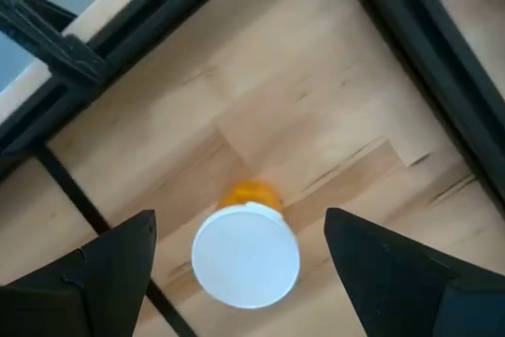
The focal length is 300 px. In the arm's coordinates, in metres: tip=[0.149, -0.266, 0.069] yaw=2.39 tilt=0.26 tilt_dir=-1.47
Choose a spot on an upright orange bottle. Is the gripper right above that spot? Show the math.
Upright orange bottle: at (247, 253)
Spot straight below the gripper: (248, 208)
Error right in the image ~ 0.000 m
Error up in the image ~ -0.019 m
Image right, in the arm's axes = (cos(yaw), sin(yaw)) = (cos(2.39), sin(2.39)) = (-0.731, 0.683)
Image up, in the arm's axes = (-sin(yaw), cos(yaw)) = (-0.683, -0.731)
Move = error right * image right + error up * image up = 0.000 * (-0.731, 0.683) + (-0.019) * (-0.683, -0.731) = (0.013, 0.014) m
Target = tip + move = (0.149, -0.266) + (0.013, 0.014) = (0.162, -0.252) m
Length of the move = sqrt(0.013**2 + 0.014**2) = 0.019 m
Lined up (within 0.02 m)? 0.019 < 0.02, so yes
